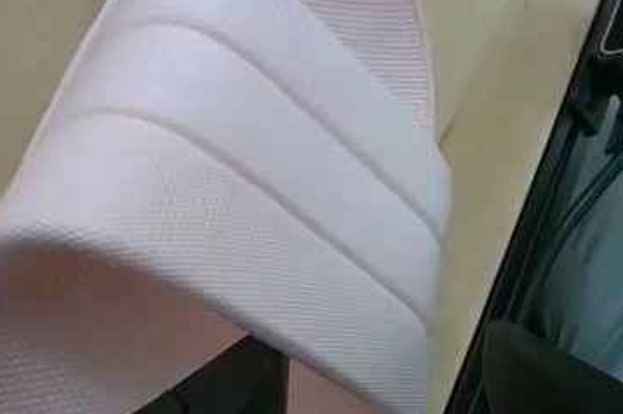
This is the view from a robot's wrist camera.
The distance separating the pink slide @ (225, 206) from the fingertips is 4.3 centimeters.
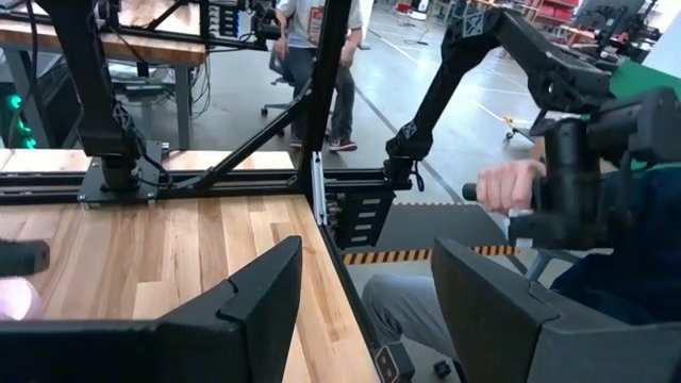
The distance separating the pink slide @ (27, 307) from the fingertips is 33.6 centimeters.
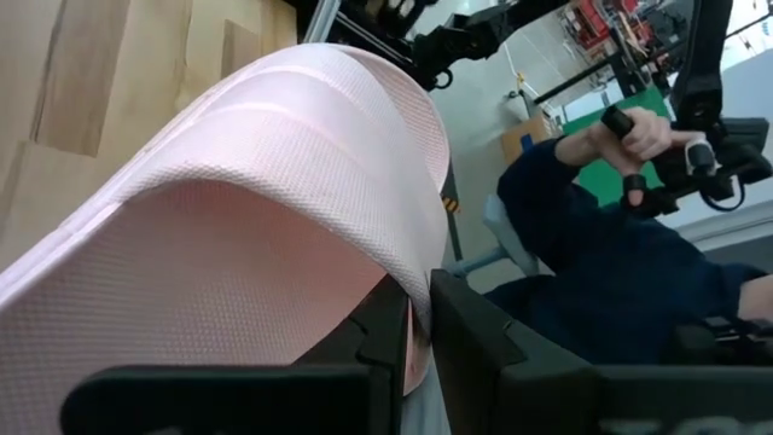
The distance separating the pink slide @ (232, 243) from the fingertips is 7.3 centimeters.
